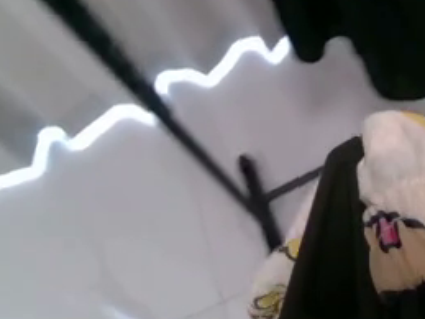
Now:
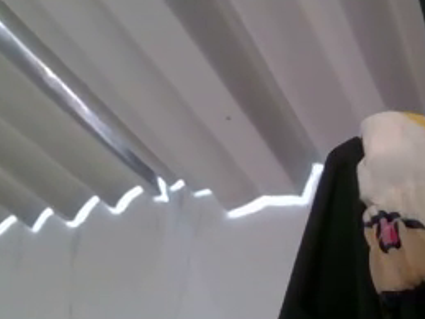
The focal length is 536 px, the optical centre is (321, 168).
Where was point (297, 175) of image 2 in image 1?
[19, 143]
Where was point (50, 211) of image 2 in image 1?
out of view
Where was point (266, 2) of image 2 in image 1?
out of view
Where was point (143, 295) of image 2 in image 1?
out of view
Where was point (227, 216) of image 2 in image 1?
out of view
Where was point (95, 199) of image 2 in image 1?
out of view
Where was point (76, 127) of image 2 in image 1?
out of view
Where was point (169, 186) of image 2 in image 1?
out of view
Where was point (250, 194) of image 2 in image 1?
out of view
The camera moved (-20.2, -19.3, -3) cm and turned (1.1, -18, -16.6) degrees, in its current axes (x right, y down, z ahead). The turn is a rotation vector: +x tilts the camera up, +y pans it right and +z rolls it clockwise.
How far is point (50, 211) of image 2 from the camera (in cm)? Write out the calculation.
Match in image 1: out of view, so can't triangulate
Depth ≈ 184.6 cm
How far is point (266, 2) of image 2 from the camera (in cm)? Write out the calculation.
Match in image 1: out of view, so can't triangulate
Depth ≈ 109.3 cm
